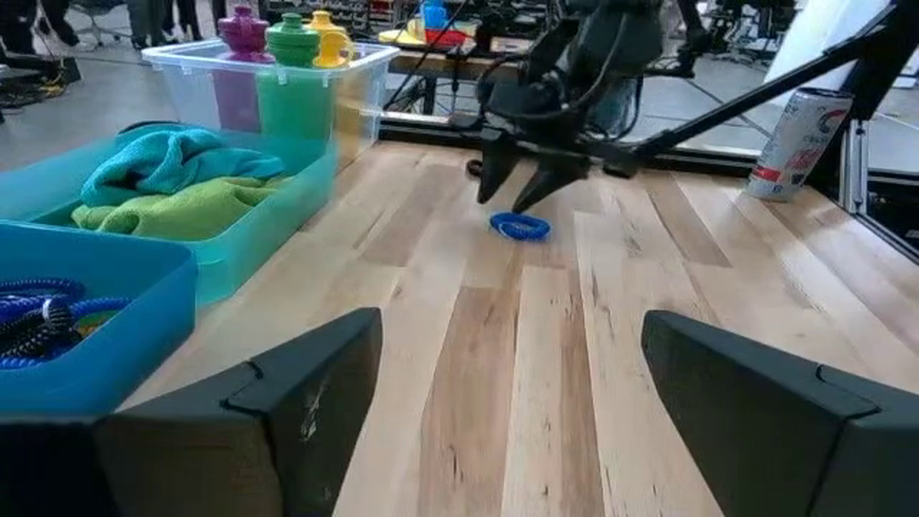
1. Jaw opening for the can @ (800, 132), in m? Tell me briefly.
Around 0.076 metres, I'd say.
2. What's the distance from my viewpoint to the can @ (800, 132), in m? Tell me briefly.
Close to 0.653 metres.
